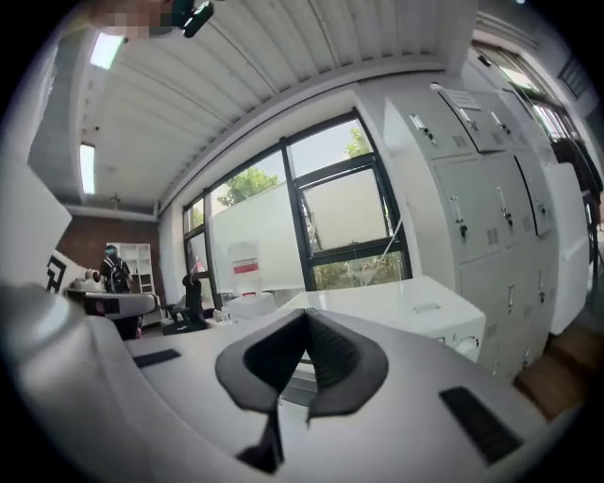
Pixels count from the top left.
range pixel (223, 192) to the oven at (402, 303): 253.0 centimeters
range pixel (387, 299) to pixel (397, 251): 106.6 centimeters
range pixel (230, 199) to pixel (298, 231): 132.3 centimeters
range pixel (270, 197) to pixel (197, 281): 150.7 centimeters
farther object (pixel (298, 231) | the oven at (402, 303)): Pixel (298, 231)
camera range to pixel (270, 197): 167.8 centimeters
